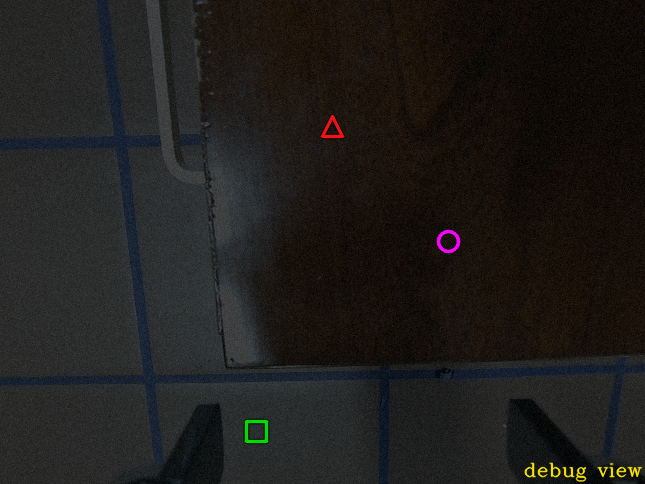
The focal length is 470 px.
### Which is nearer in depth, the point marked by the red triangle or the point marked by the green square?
That would be the point marked by the red triangle.

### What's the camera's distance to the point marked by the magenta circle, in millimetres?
227 mm from the camera.

